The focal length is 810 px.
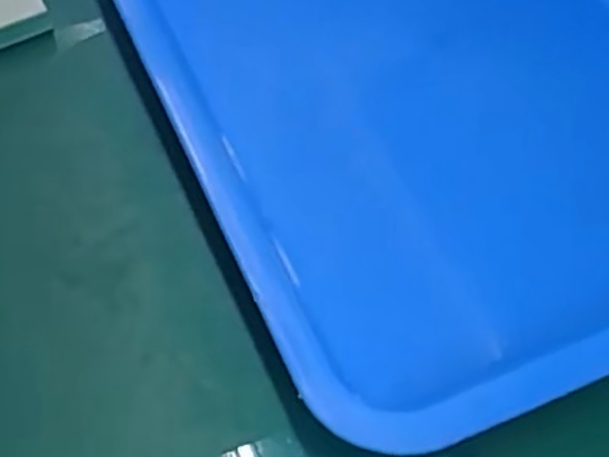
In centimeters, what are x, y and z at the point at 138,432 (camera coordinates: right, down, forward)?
(-6.2, 7.6, 29.8)

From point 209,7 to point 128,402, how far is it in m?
0.249

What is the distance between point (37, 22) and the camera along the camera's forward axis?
38.3 centimetres

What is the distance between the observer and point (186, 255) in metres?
0.335

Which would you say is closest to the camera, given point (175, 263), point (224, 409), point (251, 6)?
point (224, 409)

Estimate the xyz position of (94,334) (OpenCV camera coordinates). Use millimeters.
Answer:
(-84, 43, 321)

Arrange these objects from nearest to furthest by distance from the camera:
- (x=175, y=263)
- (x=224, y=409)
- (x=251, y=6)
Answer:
(x=224, y=409) < (x=175, y=263) < (x=251, y=6)

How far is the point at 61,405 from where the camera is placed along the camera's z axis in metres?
0.304

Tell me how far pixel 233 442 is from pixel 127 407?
0.142 ft

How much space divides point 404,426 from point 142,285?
0.404ft

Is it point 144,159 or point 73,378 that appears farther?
point 144,159

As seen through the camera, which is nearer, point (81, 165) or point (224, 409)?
point (224, 409)

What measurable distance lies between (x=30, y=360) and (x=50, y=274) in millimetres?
38

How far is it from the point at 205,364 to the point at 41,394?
0.064m

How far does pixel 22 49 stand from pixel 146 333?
0.545ft

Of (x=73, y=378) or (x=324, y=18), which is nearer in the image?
(x=73, y=378)

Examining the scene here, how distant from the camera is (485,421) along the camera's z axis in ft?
0.891

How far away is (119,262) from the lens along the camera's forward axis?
33.5 cm

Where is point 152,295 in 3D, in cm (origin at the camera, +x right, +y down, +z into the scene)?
(-6.2, 2.7, 32.8)

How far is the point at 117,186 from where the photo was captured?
353mm

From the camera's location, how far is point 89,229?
0.343 metres

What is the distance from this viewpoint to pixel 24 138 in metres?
0.364

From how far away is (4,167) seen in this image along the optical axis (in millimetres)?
356
